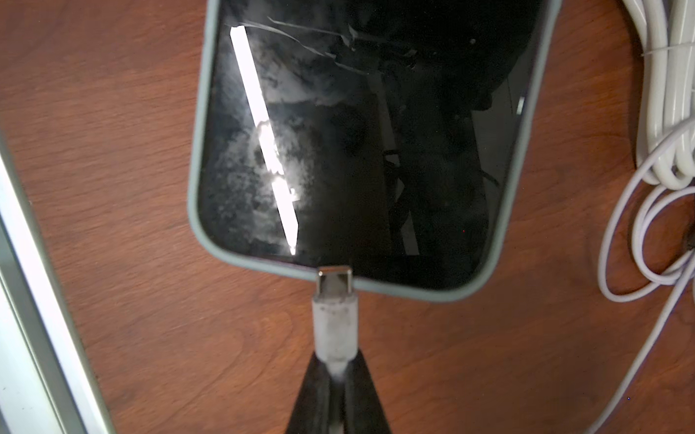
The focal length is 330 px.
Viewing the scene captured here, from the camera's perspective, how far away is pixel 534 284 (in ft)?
0.731

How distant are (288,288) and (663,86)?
0.240 metres

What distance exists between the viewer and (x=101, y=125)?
0.148m

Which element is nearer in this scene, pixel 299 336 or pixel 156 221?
pixel 156 221

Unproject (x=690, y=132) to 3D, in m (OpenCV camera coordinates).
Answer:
(0.211, -0.049, 0.205)

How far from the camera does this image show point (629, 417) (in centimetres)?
26.4

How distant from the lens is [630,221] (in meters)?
0.233

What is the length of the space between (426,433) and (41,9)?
293mm

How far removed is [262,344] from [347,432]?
124 millimetres

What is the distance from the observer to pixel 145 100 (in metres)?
0.150

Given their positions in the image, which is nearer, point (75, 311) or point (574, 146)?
point (75, 311)

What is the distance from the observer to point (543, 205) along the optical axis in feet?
0.702

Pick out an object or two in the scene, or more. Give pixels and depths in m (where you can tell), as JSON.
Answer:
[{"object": "thin white charging cable", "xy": [335, 322]}, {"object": "flat rectangular phone", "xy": [368, 97]}, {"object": "desk", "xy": [87, 107], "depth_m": 0.145}, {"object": "bundled thick white cord", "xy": [680, 46]}]

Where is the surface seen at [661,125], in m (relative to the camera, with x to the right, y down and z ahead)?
(0.185, -0.051, 0.195)

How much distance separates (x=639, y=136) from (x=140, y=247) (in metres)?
0.299

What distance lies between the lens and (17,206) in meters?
0.146

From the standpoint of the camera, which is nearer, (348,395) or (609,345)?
(348,395)

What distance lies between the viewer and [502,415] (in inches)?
9.22
